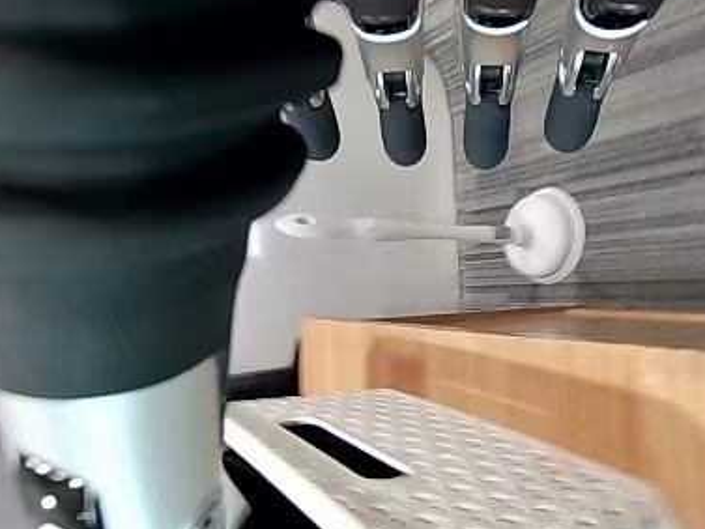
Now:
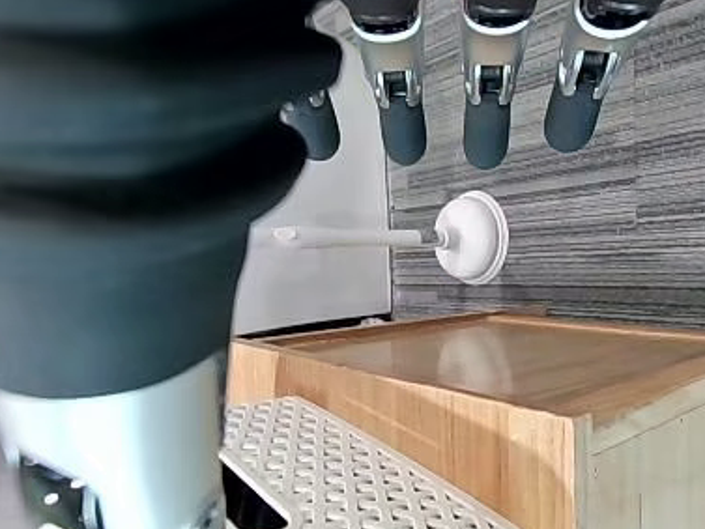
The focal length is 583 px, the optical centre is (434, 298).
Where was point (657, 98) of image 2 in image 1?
out of view
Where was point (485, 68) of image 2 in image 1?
on the gripper
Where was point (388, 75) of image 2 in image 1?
on the gripper
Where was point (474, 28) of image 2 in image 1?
on the gripper
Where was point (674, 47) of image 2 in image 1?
out of view
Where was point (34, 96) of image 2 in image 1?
on the gripper
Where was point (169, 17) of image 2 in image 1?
on the gripper
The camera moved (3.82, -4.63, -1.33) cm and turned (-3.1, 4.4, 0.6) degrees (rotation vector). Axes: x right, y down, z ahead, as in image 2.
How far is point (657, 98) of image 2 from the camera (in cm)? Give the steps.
Same point in image 1: out of view, so can't triangulate
Depth by eye ≈ 64.1 cm
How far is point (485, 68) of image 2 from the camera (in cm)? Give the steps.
Same point in image 1: it moves with the camera, so can't triangulate
Depth by eye ≈ 15.0 cm
